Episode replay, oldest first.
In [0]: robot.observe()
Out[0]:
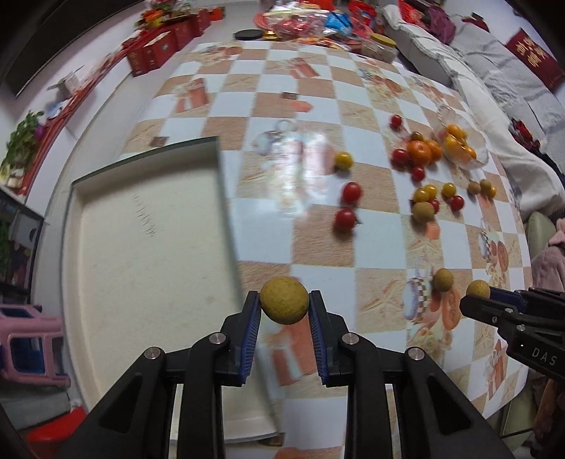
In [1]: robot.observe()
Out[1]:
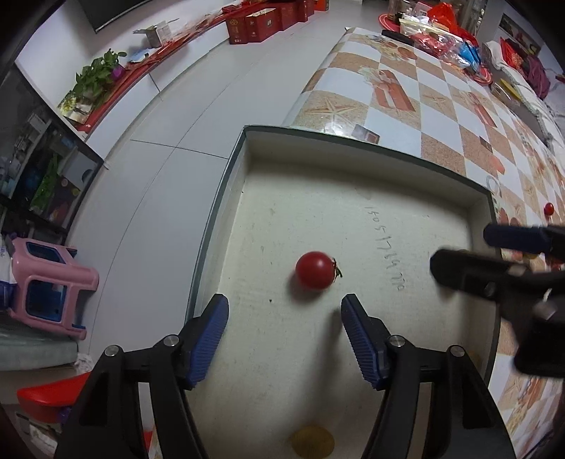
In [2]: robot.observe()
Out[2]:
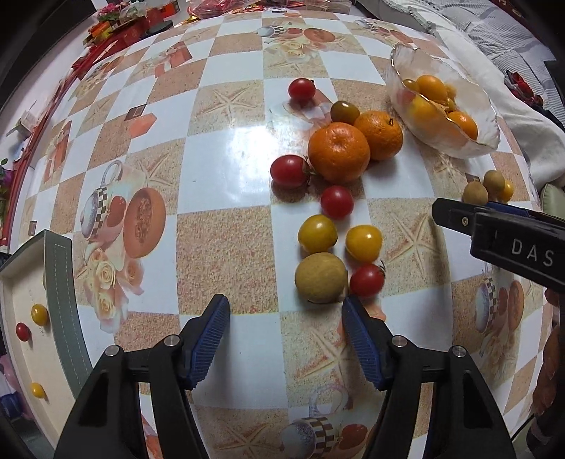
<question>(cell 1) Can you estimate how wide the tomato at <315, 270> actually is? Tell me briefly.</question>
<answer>Probably around 2.5 centimeters.</answer>
